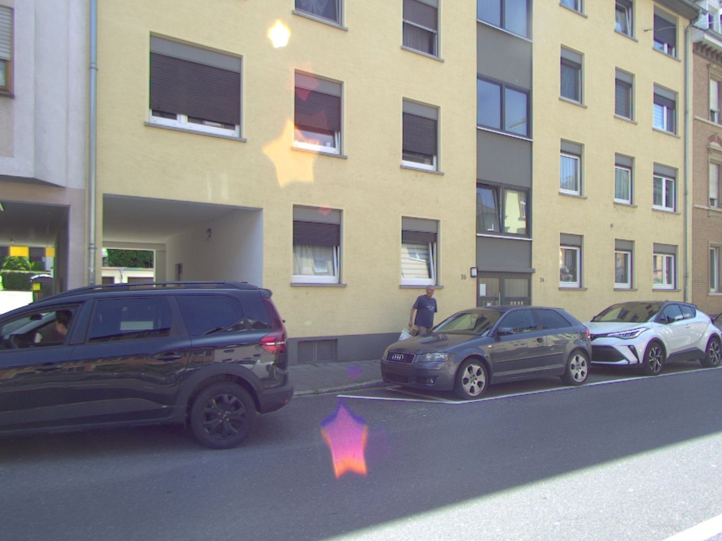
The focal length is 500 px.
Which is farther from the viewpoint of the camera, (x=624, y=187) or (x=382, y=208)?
(x=624, y=187)

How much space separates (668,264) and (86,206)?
19800mm

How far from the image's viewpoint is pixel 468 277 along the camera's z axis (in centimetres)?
1340

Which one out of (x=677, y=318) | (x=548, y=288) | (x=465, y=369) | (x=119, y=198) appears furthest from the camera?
(x=548, y=288)

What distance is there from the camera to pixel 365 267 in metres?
11.6

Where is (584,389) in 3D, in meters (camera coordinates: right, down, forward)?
(3.61, 1.85, 8.23)

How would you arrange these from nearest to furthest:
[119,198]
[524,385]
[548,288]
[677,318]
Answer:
[524,385] < [119,198] < [677,318] < [548,288]

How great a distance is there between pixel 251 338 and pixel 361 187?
6935 mm

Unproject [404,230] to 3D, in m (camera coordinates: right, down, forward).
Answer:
(1.07, -0.95, 12.51)

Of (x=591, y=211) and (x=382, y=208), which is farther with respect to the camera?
(x=591, y=211)

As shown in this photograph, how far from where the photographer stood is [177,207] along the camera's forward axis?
11.7 meters

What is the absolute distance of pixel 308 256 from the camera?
11080 millimetres

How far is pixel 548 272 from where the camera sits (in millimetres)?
15263

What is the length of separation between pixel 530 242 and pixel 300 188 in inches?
298

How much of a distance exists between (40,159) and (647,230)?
61.1ft

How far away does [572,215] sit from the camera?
52.3 ft

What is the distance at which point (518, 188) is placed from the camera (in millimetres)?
15115

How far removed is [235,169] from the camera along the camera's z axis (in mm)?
9835

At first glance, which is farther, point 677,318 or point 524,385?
point 677,318

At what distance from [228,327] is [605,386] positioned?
642 centimetres

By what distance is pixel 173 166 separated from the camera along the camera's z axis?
9163mm

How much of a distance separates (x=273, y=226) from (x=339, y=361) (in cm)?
304

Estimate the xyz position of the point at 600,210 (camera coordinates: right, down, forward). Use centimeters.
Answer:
(776, -189, 1676)
